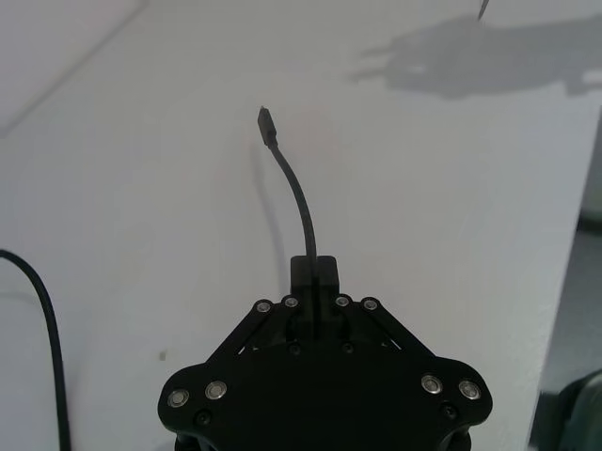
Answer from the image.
What's the camera depth reading for the surface at column 113, row 179?
(A) 0.189 meters (B) 0.308 meters
(B)
Depth estimate for the surface at column 531, row 74, please.
(A) 0.544 meters (B) 0.371 meters (C) 0.254 meters (D) 0.796 meters
(C)
Pick the farther one: the surface at column 437, row 302 or the surface at column 330, row 54.
(A) the surface at column 437, row 302 (B) the surface at column 330, row 54
(B)
How far into the scene is the surface at column 400, row 425, counting from the camera?
(A) 0.177 meters (B) 0.096 meters
(B)
Estimate depth: the surface at column 223, row 45.
(A) 0.761 meters (B) 0.404 meters
(B)
Please tell me the depth of the surface at column 393, row 207 as seen from the camera.
(A) 0.112 meters (B) 0.222 meters
(B)
Between the surface at column 400, row 425 and the surface at column 437, row 302, what's the distance?
(A) 0.054 meters (B) 0.097 meters
(B)
